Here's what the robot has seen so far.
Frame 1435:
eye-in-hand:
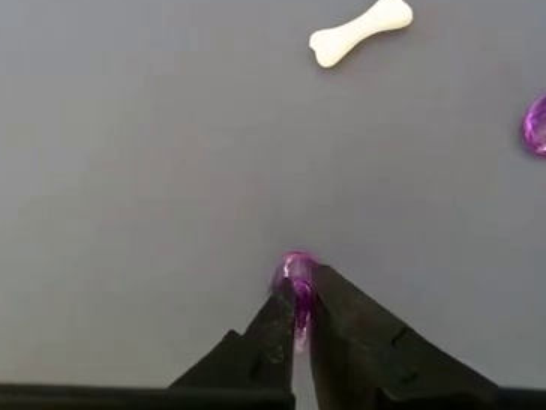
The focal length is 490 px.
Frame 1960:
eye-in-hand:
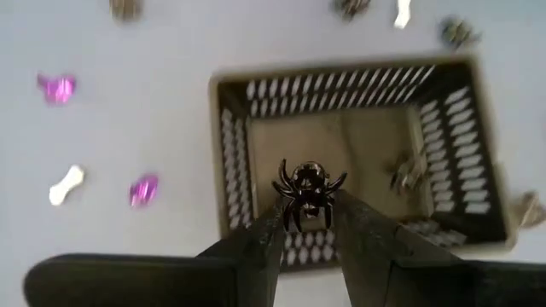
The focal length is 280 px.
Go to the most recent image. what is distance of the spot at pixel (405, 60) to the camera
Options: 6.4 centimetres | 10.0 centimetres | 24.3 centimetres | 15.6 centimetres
15.6 centimetres
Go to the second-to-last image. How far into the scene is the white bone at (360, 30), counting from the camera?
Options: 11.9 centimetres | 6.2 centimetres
11.9 centimetres
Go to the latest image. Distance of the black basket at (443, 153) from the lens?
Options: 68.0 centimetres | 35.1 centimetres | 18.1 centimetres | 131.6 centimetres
18.1 centimetres
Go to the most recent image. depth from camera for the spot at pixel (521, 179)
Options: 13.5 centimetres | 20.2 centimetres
20.2 centimetres
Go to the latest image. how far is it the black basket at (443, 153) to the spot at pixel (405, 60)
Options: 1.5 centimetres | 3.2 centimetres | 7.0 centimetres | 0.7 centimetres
7.0 centimetres
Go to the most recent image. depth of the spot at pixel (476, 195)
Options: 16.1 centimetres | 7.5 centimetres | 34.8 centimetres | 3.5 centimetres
16.1 centimetres
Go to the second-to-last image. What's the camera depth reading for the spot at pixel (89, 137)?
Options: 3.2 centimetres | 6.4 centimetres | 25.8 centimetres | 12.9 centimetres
12.9 centimetres
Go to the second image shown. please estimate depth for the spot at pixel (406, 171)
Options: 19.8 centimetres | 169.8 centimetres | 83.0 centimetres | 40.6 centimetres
19.8 centimetres
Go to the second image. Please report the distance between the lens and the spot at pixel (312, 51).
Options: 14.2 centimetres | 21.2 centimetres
21.2 centimetres
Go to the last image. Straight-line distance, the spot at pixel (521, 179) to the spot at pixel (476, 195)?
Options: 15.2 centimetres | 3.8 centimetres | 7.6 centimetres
7.6 centimetres
